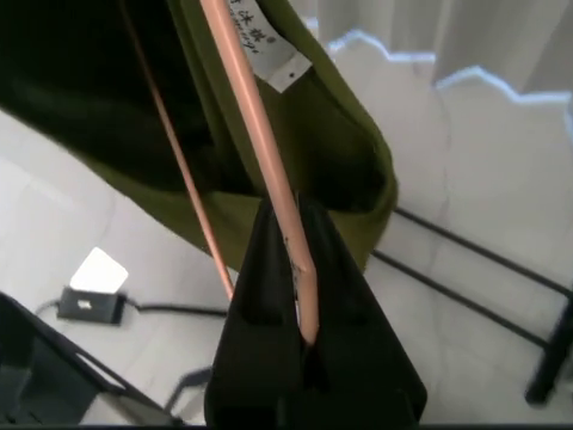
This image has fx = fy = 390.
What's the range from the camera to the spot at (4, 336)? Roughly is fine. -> The camera is 40 cm from the spot at (4, 336).
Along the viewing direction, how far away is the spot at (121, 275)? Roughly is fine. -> 121 cm from the camera.
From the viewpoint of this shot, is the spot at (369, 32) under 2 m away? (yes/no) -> yes
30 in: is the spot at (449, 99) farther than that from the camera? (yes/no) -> yes
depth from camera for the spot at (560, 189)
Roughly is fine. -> Maybe 110 cm.
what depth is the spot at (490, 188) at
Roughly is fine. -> About 113 cm from the camera.
